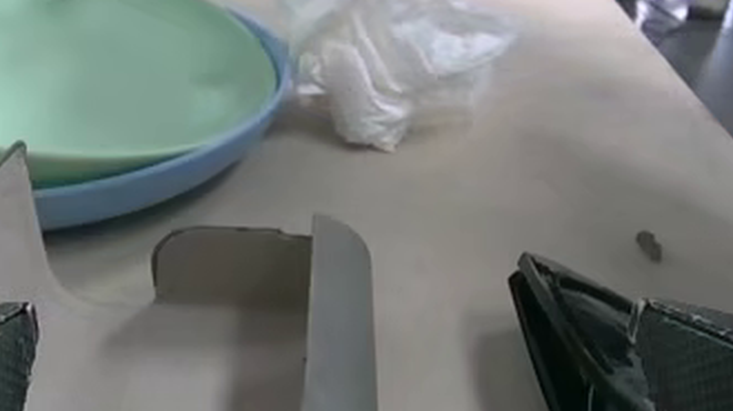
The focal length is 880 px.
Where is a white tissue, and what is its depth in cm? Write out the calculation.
Position in the image: (389, 61)
Opposite edges: (275, 1), (475, 105)
Apparent size = sqrt((475 - 275)**2 + (105 - 1)**2) = 225 px
True size ~ 8.5 cm
Distance = focal length * true size / apparent size = 880 * 8.5 / 225 = 33.2 cm
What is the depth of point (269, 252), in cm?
21.3
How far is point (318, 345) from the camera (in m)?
0.170
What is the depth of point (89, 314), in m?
0.221
